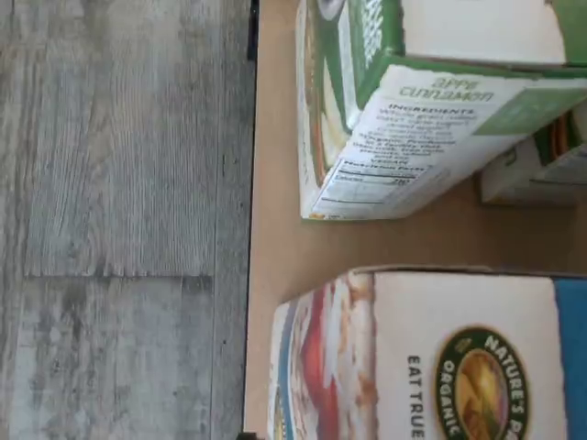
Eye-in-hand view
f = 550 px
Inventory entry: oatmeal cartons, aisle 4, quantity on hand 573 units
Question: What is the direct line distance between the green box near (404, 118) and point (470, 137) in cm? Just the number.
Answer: 3.0

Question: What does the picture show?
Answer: Several food boxes rest on a tan surface next to grey wood-look flooring.

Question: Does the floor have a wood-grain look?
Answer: Yes, it's grey wood-grain.

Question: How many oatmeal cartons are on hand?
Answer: There are 573 units on hand.

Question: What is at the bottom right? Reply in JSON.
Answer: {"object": "food box"}

